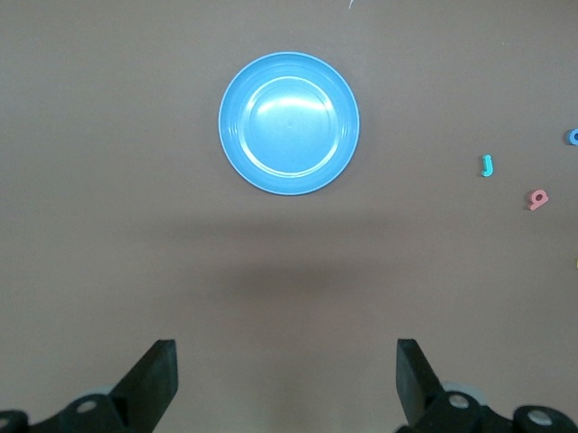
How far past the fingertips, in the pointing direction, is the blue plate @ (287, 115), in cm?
38.9 centimeters
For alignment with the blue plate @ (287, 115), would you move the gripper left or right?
Left
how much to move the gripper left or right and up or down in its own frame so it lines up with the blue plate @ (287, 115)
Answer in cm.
Left: 2.5 centimeters, up: 15.9 centimeters
